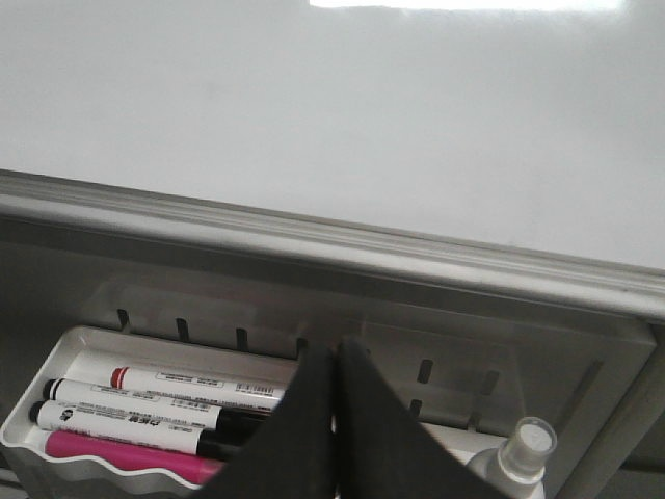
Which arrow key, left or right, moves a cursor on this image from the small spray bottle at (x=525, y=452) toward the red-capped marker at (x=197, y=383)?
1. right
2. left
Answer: 2. left
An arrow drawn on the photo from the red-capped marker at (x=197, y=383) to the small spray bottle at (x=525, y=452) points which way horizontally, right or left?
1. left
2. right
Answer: 2. right
